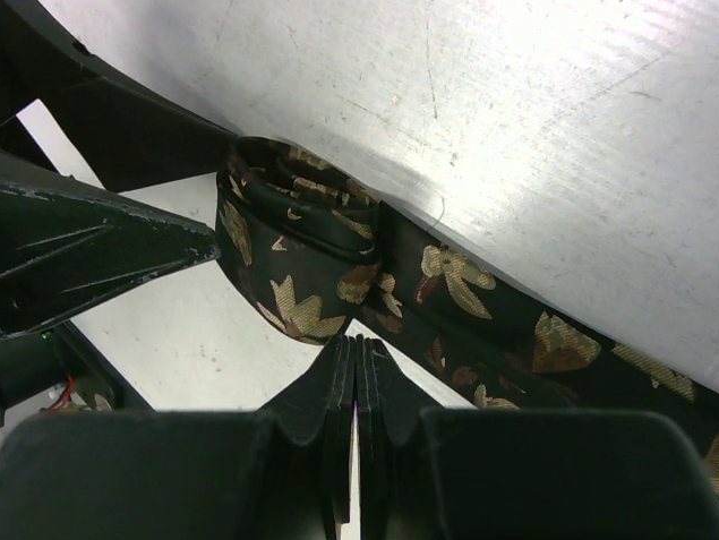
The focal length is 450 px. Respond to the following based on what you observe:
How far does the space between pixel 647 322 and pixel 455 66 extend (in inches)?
4.09

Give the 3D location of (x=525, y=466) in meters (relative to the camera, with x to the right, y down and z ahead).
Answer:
(0.011, 0.013, 0.029)

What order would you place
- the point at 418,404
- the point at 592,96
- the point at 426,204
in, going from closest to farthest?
1. the point at 418,404
2. the point at 592,96
3. the point at 426,204

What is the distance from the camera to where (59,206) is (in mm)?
139

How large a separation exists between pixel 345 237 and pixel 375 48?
70 millimetres

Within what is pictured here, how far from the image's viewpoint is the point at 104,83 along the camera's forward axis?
185mm

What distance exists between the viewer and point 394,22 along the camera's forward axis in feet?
0.506

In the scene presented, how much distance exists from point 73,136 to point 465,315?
190mm

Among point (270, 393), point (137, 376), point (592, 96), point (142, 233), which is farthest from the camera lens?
point (137, 376)

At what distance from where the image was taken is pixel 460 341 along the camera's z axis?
0.170m

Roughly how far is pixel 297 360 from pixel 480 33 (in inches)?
7.10

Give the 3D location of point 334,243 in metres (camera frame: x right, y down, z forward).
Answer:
(-0.009, -0.009, 0.159)

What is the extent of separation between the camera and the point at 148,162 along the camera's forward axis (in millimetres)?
209

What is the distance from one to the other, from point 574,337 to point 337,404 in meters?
0.098

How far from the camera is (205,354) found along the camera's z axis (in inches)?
11.87

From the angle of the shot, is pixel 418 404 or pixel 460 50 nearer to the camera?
pixel 418 404

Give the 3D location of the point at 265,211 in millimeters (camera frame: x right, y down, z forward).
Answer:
(-34, -22, 163)

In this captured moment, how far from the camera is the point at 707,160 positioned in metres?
0.120

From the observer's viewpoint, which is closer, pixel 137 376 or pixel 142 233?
pixel 142 233

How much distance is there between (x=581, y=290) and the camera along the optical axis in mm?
149

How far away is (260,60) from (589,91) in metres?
0.133

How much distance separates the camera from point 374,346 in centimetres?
12.3

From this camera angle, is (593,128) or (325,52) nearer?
(593,128)
